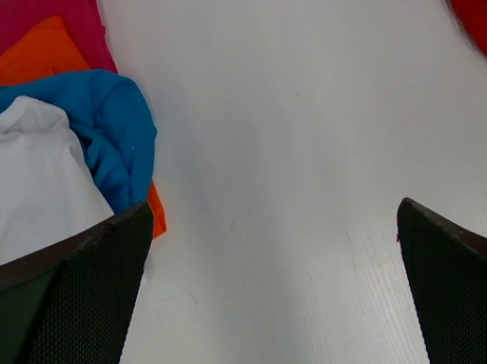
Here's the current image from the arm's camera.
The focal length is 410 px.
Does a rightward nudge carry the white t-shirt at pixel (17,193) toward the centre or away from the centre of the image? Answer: toward the centre
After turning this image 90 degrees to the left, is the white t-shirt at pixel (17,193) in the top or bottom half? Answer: bottom
